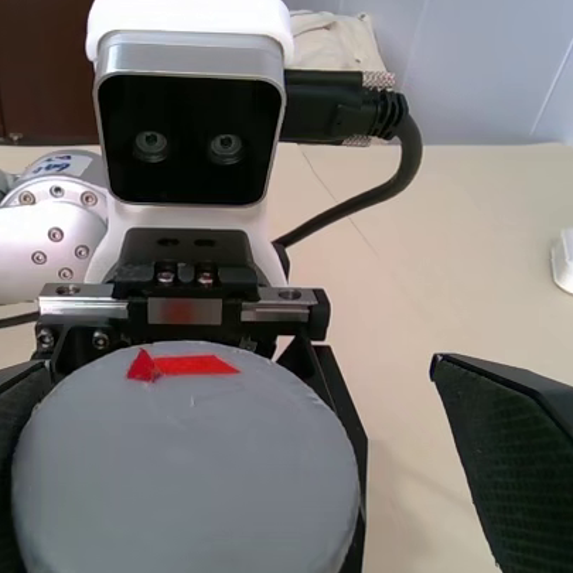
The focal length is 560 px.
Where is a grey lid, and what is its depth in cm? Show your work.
Location: (187, 504)
Edges: (13, 500), (358, 500)
Size in the image = 358 - 13 = 345 px
Physical size ≈ 4.6 cm
Depth = focal length · physical size / size in the image = 560 · 4.6 / 345 = 7.5 cm
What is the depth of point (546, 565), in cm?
7.0
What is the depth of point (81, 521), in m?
0.069
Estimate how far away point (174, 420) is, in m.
0.080
